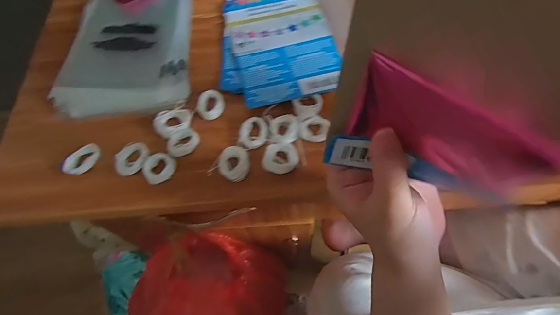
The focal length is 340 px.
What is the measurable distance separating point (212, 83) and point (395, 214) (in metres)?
0.25

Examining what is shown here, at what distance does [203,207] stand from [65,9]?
35.7 cm

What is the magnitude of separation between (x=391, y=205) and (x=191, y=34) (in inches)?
13.02

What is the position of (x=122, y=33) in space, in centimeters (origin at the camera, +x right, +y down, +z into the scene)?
(-19.3, -15.3, 41.3)

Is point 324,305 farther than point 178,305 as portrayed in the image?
No

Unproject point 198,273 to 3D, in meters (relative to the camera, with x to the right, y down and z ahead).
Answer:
(-0.114, 0.162, 0.469)

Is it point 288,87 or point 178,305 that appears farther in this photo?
point 178,305

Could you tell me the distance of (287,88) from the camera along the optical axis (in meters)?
0.36

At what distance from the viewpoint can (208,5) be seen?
43.8cm

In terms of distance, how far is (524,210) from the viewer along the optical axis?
48.6 centimetres

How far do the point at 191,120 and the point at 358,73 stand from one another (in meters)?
0.22

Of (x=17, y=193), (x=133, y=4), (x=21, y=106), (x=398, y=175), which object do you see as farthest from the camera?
(x=133, y=4)

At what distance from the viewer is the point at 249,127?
13.57 inches

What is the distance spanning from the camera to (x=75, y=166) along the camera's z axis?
13.09 inches

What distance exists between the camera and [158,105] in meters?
0.36

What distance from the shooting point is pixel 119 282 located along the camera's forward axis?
105.3 centimetres

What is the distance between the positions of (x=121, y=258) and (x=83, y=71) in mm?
871

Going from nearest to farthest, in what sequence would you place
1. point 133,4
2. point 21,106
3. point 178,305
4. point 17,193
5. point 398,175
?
point 398,175, point 17,193, point 21,106, point 133,4, point 178,305

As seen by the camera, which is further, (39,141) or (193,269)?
(193,269)

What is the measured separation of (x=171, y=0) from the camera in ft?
1.40

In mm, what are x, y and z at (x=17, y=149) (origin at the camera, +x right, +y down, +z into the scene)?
(-264, -8, 337)

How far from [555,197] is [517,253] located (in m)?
0.10

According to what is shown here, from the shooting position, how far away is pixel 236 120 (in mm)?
358
